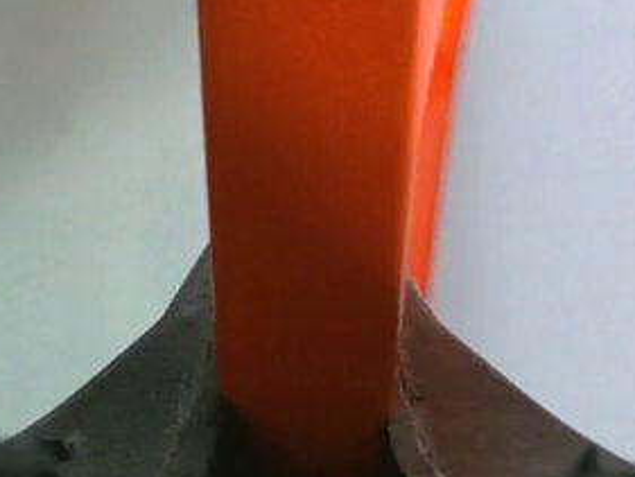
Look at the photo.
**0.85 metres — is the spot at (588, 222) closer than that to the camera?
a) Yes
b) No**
a)

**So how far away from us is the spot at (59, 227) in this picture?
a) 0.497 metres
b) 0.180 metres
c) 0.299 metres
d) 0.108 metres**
c)

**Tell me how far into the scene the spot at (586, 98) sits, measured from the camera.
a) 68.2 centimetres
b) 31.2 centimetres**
a)

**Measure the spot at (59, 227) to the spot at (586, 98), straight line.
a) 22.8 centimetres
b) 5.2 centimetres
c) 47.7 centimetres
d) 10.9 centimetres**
c)

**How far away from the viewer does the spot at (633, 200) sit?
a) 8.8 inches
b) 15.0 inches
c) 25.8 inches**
c)

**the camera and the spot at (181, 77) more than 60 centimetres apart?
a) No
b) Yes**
a)

